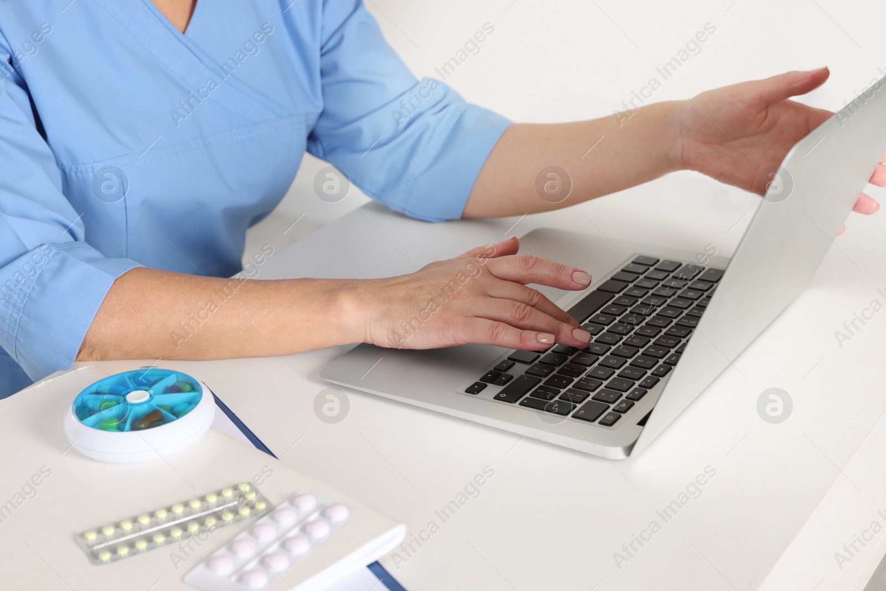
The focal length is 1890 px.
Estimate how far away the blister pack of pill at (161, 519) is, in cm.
99.7
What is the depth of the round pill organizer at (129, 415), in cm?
105.5
